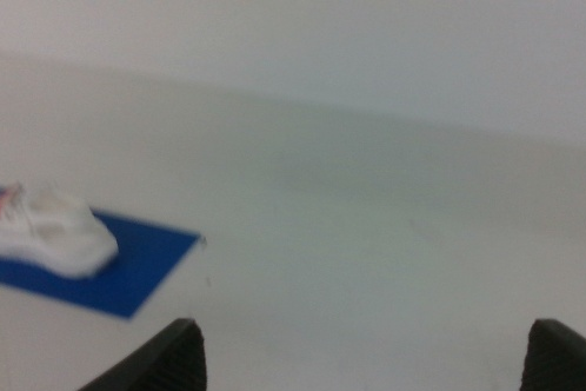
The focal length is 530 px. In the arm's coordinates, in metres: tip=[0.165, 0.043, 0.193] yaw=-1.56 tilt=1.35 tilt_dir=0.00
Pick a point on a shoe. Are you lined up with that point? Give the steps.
Shoe: pixel (39, 230)
Where the gripper would land, going straight down: below the picture
Offset right in the picture ≈ -0.222 m
Offset up in the picture ≈ 0.240 m
Picture right, in the arm's axes = (cos(yaw), sin(yaw)) = (cos(-1.56), sin(-1.56)) = (0.011, -1.000)
Picture up, in the arm's axes = (-sin(yaw), cos(yaw)) = (1.000, 0.011)
Move = offset right × picture right + offset up × picture up = -0.222 × (0.011, -1.000) + 0.240 × (1.000, 0.011) = (0.238, 0.225) m
Target = tip + move = (0.165, 0.043) + (0.238, 0.225) = (0.403, 0.268) m
Length of the move = √(0.238² + 0.225²) = 0.328 m
Lined up (within 0.02 m)? 0.328 ≥ 0.02, so no
